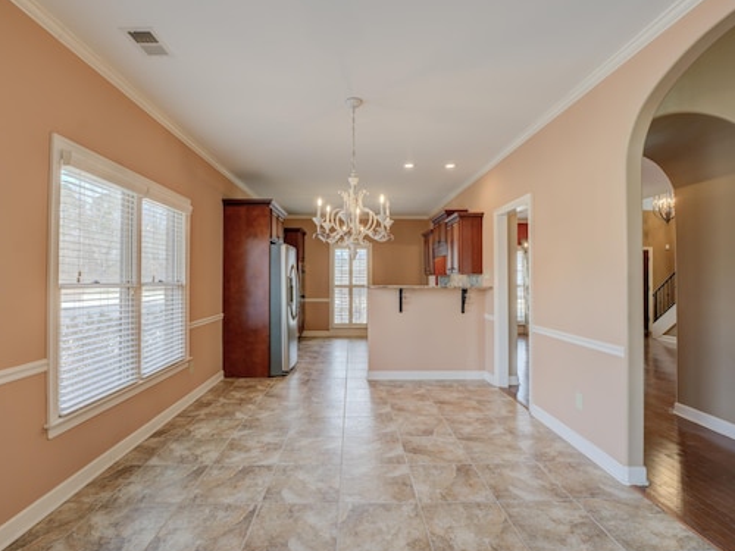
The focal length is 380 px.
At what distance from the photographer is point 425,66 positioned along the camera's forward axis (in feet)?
8.59

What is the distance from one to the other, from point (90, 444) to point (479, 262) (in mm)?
4579

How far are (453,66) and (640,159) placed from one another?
1.36m

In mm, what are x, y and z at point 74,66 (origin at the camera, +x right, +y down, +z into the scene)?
(-1814, -1291, 2325)

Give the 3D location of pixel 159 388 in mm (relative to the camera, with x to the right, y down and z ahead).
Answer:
(-1883, 1020, 3443)

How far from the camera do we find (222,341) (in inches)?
202

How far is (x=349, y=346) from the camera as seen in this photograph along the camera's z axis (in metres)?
7.79

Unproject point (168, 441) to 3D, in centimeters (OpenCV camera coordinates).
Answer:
(-164, 136, 313)

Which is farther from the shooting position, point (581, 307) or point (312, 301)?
point (312, 301)

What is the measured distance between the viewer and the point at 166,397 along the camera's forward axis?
11.7 ft

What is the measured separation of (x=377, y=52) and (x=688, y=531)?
10.5 feet

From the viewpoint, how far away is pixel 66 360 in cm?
230

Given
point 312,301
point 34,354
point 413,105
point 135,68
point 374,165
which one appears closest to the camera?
point 34,354

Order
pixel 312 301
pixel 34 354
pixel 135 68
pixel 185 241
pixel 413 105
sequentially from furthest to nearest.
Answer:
pixel 312 301
pixel 185 241
pixel 413 105
pixel 135 68
pixel 34 354

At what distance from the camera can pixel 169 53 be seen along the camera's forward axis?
244cm

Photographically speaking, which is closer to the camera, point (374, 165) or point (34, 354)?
point (34, 354)

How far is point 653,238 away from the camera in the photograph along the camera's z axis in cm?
956

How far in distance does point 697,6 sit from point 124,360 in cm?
417

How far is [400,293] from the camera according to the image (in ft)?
17.0

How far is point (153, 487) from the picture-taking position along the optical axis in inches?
96.0

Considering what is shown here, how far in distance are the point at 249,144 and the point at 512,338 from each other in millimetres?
4001

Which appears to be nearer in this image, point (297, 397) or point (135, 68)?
point (135, 68)

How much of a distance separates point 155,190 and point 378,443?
9.43ft
